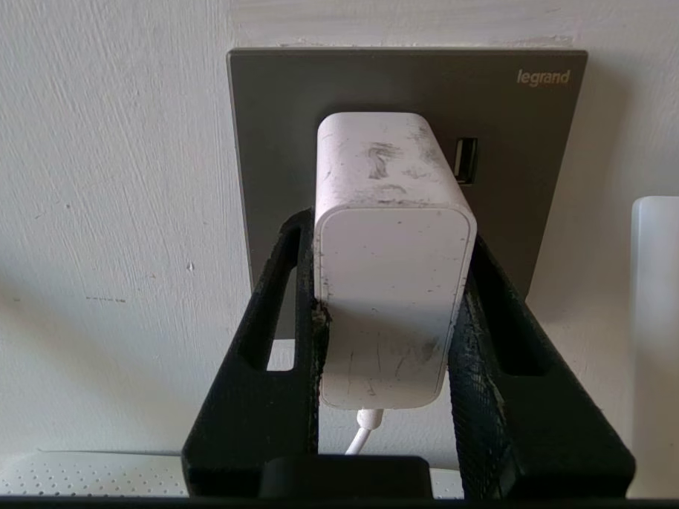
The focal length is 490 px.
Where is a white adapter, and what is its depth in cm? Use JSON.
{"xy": [396, 224], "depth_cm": 9.0}
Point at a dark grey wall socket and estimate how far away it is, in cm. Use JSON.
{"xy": [492, 96], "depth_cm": 11.9}
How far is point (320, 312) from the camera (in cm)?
10.0
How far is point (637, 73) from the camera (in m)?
0.125
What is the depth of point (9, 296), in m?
0.158
